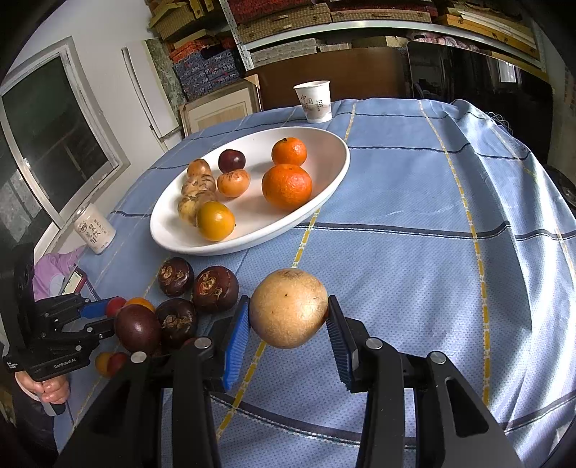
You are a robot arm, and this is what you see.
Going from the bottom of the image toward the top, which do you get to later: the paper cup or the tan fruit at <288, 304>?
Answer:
The paper cup
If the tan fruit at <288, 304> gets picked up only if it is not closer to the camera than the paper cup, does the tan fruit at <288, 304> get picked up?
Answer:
No
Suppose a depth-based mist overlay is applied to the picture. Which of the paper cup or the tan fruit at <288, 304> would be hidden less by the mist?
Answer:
The tan fruit
